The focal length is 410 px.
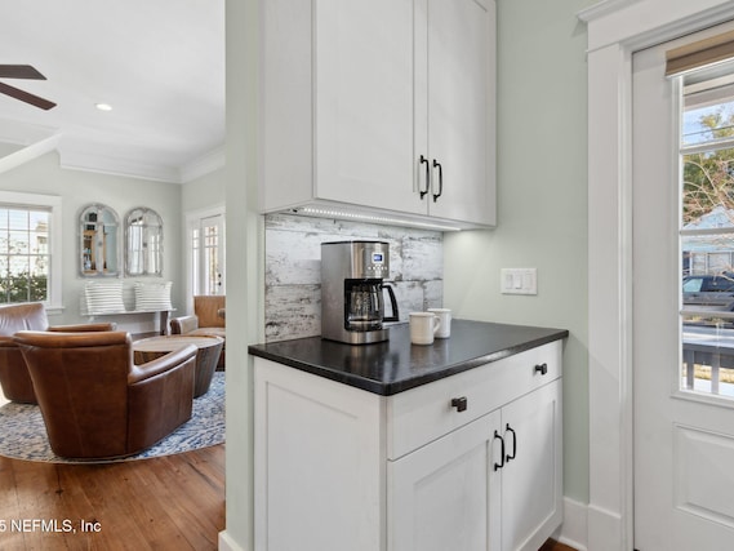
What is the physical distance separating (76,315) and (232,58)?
6.50 m

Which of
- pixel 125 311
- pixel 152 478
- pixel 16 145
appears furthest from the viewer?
pixel 125 311

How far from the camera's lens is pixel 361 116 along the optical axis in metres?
1.36

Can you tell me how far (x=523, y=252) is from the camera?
194 cm

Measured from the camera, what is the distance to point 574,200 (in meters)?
1.77

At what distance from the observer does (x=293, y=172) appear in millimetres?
1327

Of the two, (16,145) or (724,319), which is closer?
(724,319)

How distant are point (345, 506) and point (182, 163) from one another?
7.11m

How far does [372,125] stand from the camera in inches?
54.9

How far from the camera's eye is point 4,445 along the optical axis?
2.75 meters

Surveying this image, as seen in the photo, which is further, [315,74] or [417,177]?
[417,177]

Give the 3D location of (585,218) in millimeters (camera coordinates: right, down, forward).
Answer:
(934, -243, 1728)

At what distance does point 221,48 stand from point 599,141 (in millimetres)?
3104

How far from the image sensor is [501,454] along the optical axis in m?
1.37

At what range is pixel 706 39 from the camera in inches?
57.2

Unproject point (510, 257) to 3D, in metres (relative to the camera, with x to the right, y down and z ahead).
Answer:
(0.70, -0.09, 1.99)

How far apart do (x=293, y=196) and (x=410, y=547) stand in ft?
3.48

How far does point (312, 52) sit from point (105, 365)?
2.13 m

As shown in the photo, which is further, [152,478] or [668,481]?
[152,478]

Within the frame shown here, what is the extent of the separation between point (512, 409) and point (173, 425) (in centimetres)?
247

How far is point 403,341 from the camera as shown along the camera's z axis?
1.58m

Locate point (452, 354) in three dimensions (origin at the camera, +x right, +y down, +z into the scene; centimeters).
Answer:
(28, 26, 132)

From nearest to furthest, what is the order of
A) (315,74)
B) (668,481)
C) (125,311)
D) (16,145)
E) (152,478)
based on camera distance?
1. (315,74)
2. (668,481)
3. (152,478)
4. (16,145)
5. (125,311)
